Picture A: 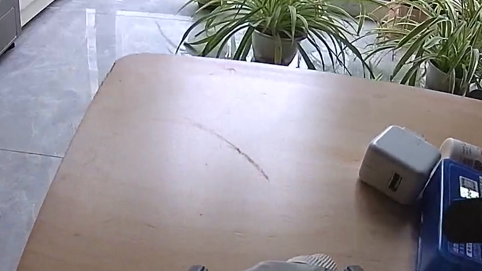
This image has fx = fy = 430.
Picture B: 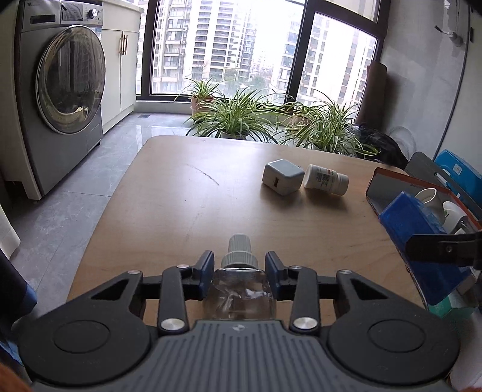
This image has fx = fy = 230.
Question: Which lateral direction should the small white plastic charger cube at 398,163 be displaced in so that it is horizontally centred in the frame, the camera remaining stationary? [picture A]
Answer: left

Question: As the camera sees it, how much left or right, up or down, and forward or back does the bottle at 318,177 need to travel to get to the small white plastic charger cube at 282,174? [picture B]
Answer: left by 5.2cm; up by 0.0cm; back by 1.4cm

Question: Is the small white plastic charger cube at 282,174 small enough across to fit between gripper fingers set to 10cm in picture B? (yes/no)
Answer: yes

